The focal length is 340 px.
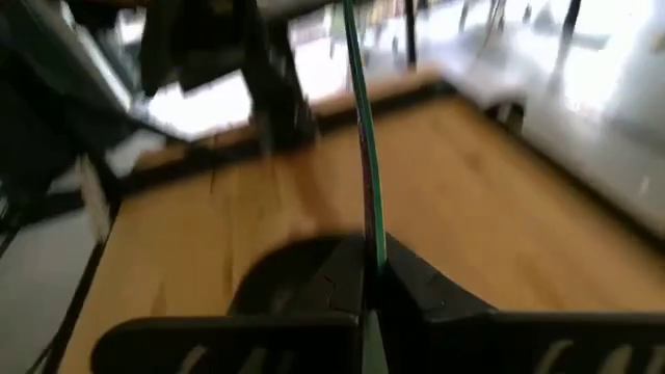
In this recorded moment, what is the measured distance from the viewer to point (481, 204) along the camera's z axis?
503mm

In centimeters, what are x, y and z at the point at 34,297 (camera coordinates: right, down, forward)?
(-48.1, 17.5, 52.9)

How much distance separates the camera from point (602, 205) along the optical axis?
45.5 cm

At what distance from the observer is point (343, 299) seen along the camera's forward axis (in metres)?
0.06

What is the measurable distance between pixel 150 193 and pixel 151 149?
165 millimetres

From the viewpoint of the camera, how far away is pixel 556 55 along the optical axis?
272.6cm

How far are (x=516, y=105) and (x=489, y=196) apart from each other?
228 mm

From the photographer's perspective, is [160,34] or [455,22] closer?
[160,34]

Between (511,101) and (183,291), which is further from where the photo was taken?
(511,101)

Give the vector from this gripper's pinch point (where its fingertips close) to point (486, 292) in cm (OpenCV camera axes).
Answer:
(16.5, 10.6, 29.0)

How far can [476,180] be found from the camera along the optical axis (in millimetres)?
543

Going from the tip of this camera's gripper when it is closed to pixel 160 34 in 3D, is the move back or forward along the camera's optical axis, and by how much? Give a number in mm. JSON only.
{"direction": "forward", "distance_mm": 95}

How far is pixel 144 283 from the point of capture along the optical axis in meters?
0.51

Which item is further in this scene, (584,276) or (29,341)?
(29,341)

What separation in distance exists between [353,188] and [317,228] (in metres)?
0.10

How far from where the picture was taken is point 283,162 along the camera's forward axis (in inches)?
26.92

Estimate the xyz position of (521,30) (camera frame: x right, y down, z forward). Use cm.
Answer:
(176.3, -151.3, 323.8)

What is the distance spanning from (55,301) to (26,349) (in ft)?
0.25

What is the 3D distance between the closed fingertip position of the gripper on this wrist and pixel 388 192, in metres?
0.46

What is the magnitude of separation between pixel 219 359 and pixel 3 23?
68.3 cm

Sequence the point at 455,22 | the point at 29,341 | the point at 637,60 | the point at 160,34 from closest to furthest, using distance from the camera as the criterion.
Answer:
the point at 160,34 < the point at 29,341 < the point at 637,60 < the point at 455,22

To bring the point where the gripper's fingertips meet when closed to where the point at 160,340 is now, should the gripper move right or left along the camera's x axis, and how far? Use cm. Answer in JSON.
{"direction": "left", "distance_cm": 2.9}

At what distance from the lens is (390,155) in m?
0.64

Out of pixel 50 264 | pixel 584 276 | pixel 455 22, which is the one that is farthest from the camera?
pixel 455 22

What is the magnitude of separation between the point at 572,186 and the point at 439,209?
0.639 ft

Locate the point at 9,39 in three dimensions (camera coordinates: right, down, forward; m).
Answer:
(-0.470, -0.210, 0.480)

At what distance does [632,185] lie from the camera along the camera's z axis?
1585mm
